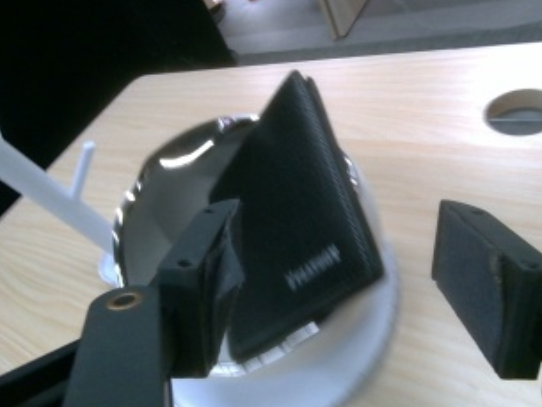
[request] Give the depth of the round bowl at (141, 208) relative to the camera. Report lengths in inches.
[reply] 8.1
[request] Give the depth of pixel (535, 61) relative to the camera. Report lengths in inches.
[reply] 11.2
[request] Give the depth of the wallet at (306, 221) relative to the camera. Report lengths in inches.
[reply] 5.6
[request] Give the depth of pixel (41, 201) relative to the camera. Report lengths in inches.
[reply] 10.7
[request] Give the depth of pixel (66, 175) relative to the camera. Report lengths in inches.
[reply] 19.5
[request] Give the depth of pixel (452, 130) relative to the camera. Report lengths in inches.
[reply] 11.0
